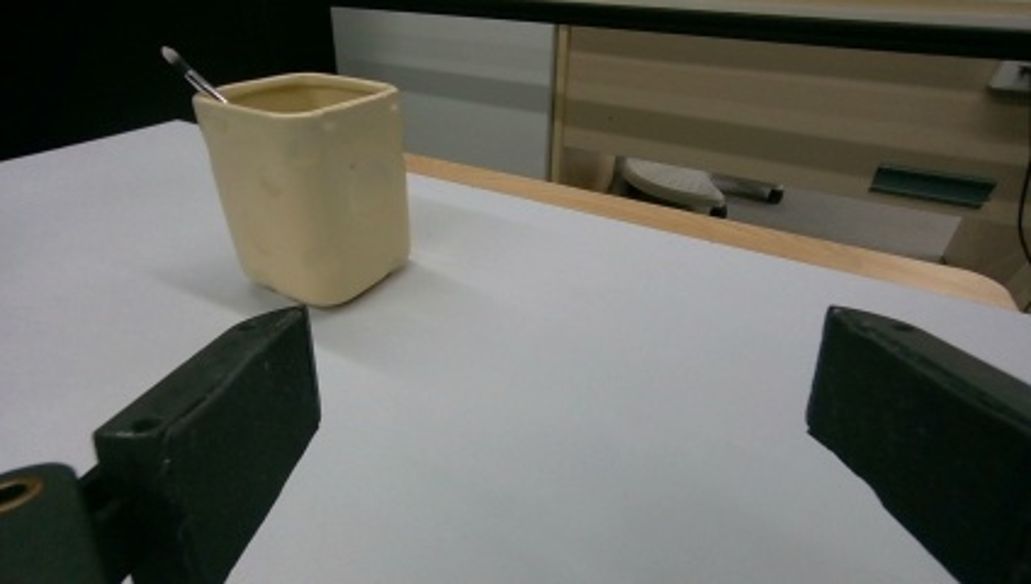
The span of the cream ceramic cup at column 302, row 137 from edge to edge is 9.7 cm.
